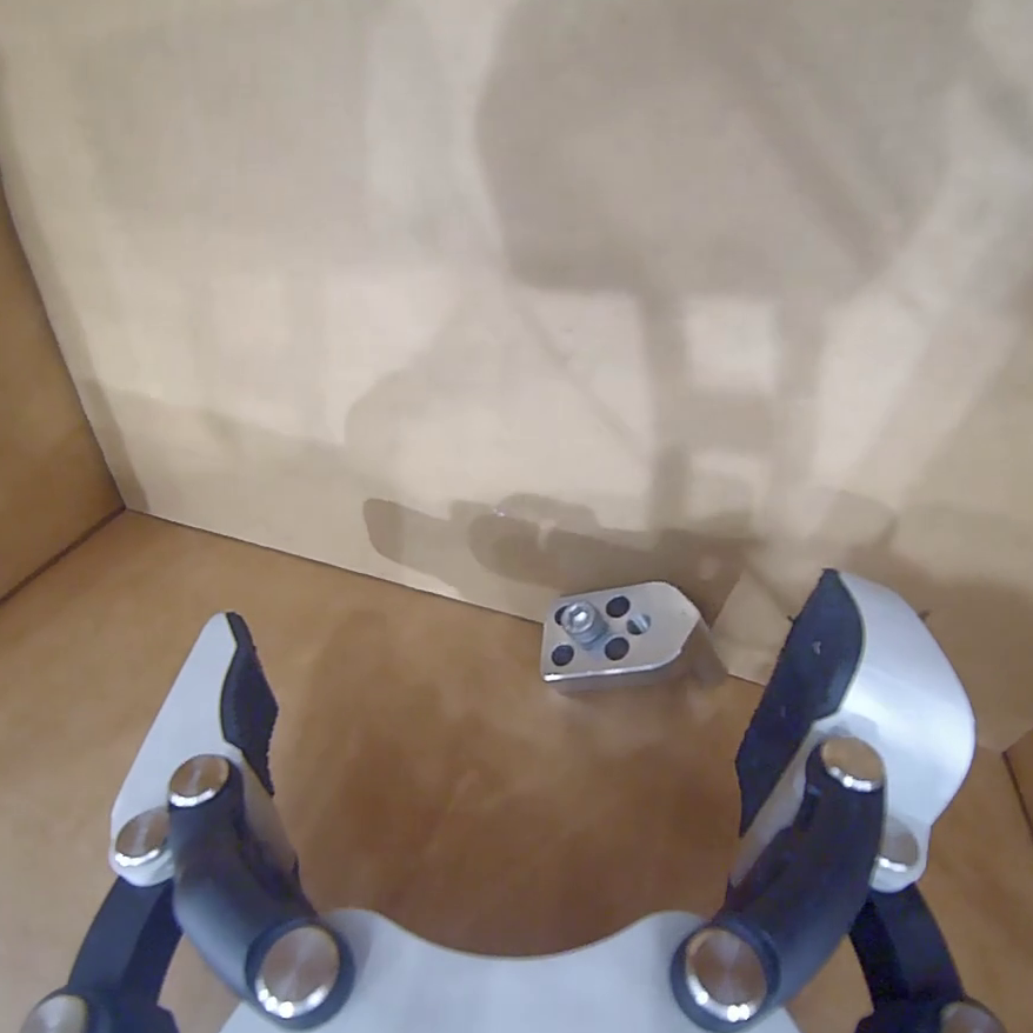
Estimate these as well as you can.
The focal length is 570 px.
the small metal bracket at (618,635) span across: 2.5 centimetres
